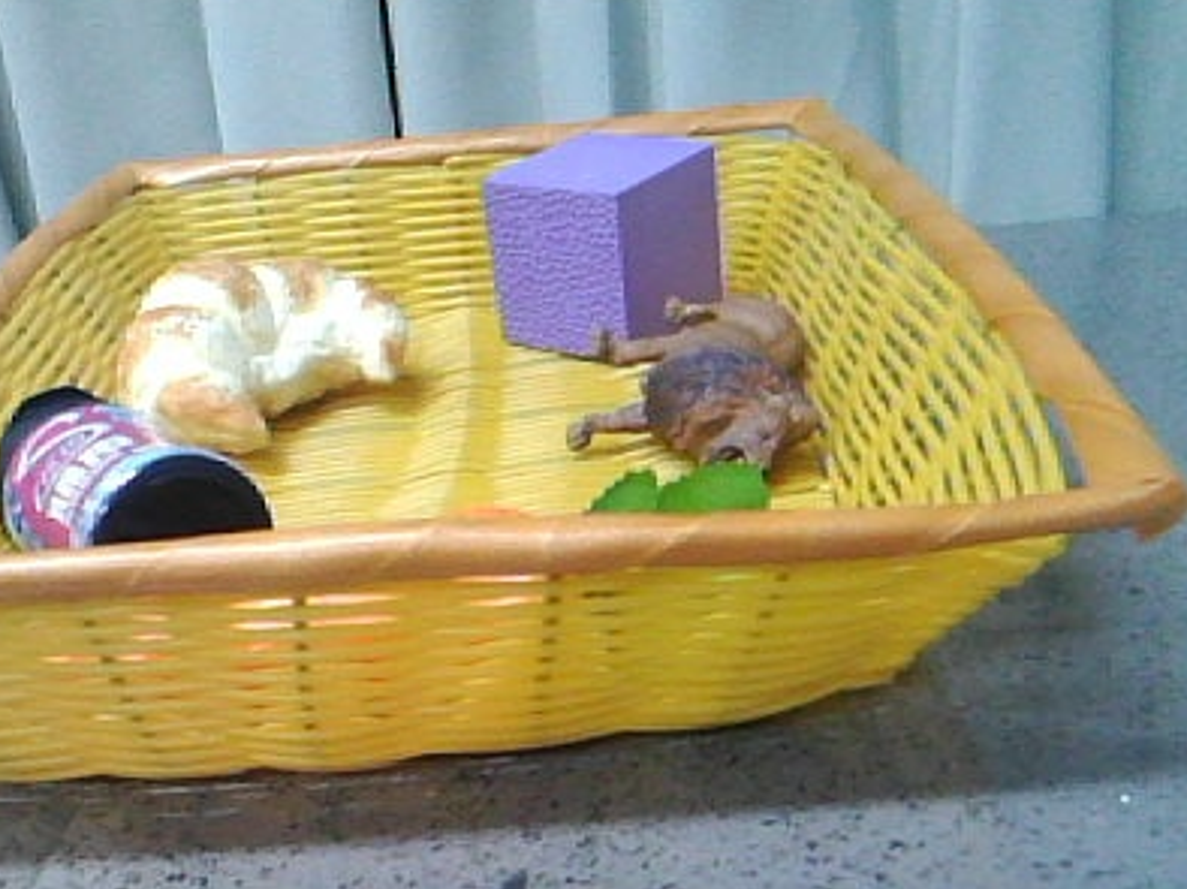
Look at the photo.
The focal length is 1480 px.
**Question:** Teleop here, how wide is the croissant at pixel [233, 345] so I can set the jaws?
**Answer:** approx. 9.2 cm

